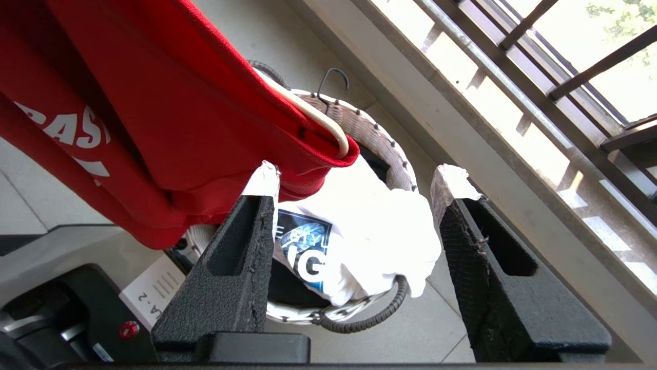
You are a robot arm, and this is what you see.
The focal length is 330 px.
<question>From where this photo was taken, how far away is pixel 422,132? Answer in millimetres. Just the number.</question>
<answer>870</answer>
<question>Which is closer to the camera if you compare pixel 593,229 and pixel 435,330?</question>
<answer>pixel 593,229</answer>
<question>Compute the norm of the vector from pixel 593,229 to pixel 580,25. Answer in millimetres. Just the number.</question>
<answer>365</answer>
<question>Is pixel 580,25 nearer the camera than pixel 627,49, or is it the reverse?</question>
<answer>pixel 627,49</answer>
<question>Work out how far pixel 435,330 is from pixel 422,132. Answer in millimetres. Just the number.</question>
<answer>502</answer>
